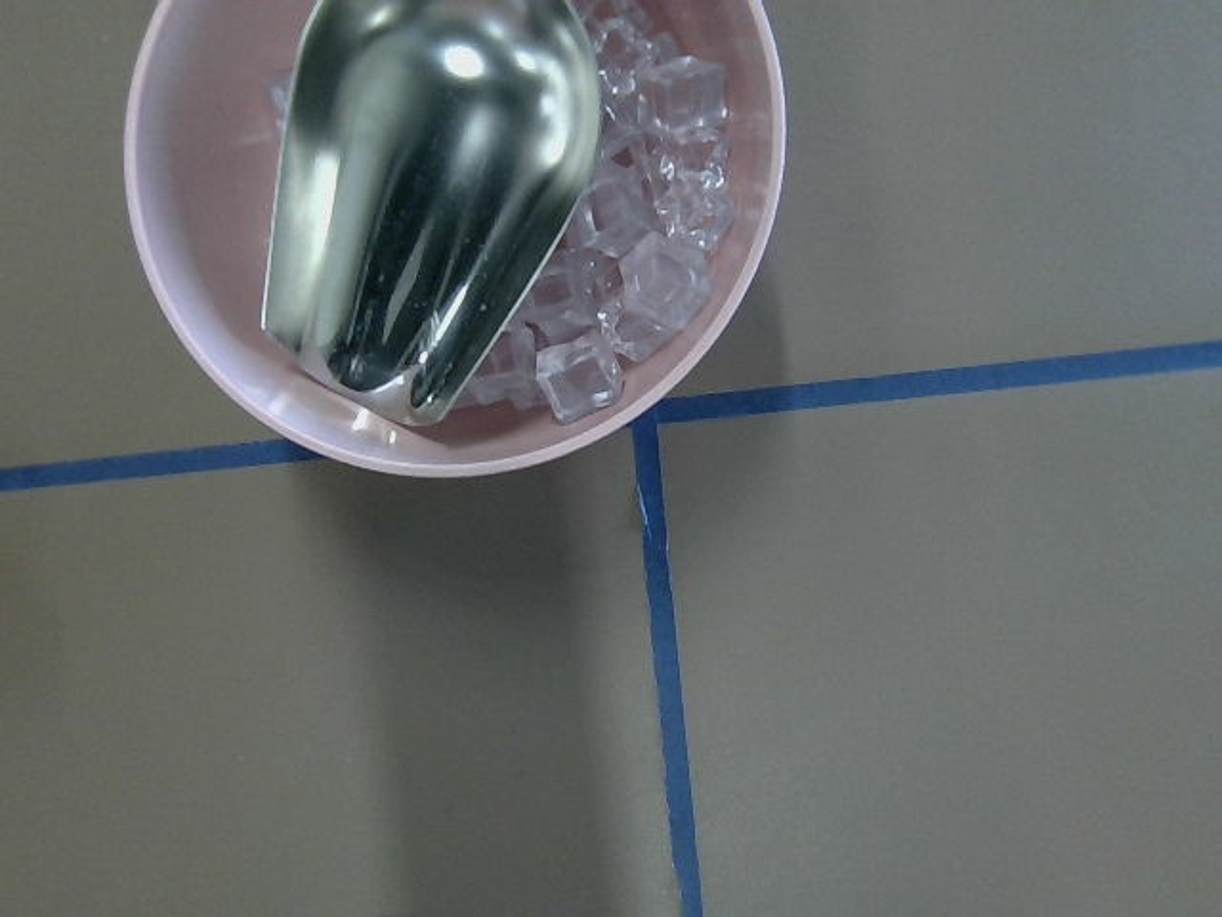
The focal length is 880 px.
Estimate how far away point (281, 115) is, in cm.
32.1
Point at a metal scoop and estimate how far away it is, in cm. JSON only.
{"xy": [443, 128], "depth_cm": 27.2}
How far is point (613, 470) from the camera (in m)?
0.356
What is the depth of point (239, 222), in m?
0.311
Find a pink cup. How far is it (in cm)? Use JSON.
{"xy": [201, 138], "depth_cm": 29.6}
